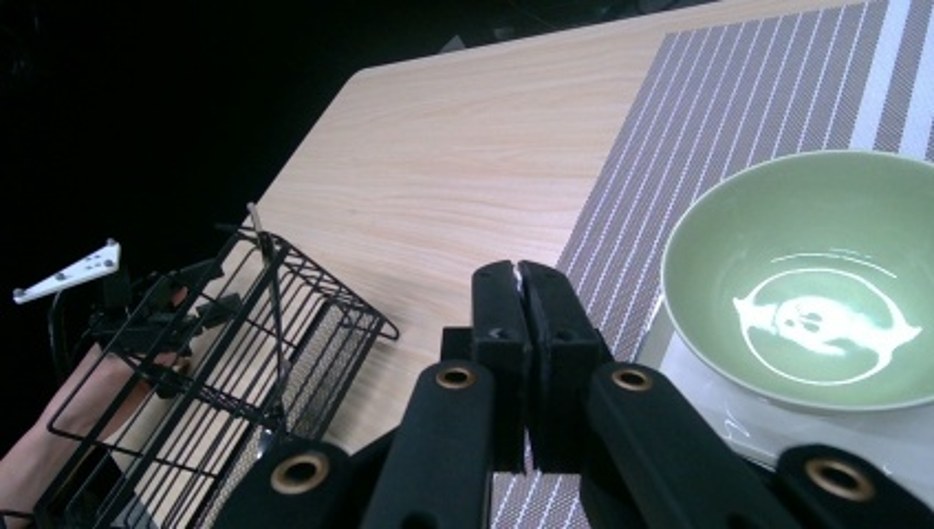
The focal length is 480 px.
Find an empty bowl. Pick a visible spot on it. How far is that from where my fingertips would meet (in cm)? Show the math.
Where the fingertips would meet: pixel (504, 292), depth ≈ 11.2 cm
Empty bowl: pixel (816, 274), depth ≈ 23.9 cm
Ahead = object depth − fingertip depth = 23.9 − 11.2 = 12.7 cm
Right of the fingertips ≈ 16.7 cm
Down from the fingertips ≈ -0.1 cm
Distance = √(ahead² + right² + down²) = √(12.7² + 16.7² + (-0.1)²) = 21.0 cm
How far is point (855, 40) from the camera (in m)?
0.324
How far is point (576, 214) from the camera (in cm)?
36.7
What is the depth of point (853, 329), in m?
0.224
